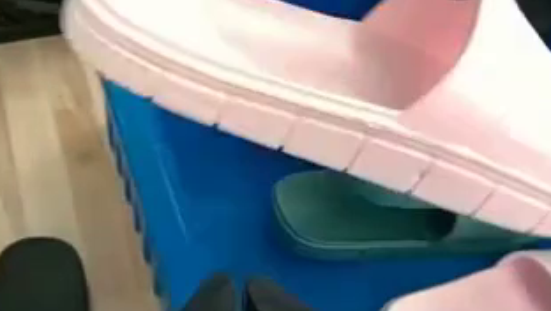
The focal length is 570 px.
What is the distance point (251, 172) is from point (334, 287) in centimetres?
13.5

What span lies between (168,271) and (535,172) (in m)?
0.153

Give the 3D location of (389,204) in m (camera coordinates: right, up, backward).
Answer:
(0.080, -0.036, -0.429)

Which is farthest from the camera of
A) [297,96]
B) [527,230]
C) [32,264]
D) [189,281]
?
[32,264]

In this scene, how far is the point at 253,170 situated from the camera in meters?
0.551

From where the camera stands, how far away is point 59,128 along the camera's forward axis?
0.550 meters

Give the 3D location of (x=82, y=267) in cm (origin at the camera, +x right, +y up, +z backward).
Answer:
(-15.4, -8.9, -43.7)

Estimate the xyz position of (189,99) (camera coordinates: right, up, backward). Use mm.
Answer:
(-30, 19, -202)

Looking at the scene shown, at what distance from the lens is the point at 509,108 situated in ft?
0.670

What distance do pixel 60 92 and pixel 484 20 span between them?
474mm

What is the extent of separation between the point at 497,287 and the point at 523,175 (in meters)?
0.289

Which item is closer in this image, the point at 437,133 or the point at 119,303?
the point at 437,133

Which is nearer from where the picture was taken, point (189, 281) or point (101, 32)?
point (101, 32)

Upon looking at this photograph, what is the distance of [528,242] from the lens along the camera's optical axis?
0.526 meters

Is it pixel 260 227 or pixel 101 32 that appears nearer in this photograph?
pixel 101 32

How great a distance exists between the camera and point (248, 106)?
199mm

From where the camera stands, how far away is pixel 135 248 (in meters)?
0.482

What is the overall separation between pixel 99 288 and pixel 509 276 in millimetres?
328

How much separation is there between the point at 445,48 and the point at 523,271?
28.6 centimetres

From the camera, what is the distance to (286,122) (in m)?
0.201

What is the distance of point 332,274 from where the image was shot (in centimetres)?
49.3

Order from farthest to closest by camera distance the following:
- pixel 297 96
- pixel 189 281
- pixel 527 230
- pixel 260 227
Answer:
pixel 260 227 → pixel 189 281 → pixel 527 230 → pixel 297 96

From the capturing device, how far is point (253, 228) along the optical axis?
1.669 ft
